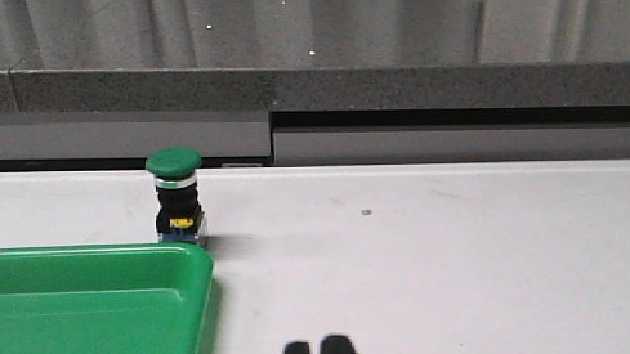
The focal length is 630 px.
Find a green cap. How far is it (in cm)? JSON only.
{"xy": [171, 164], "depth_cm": 43.0}
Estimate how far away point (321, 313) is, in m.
0.41
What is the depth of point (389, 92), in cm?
56.1
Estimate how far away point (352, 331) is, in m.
0.39
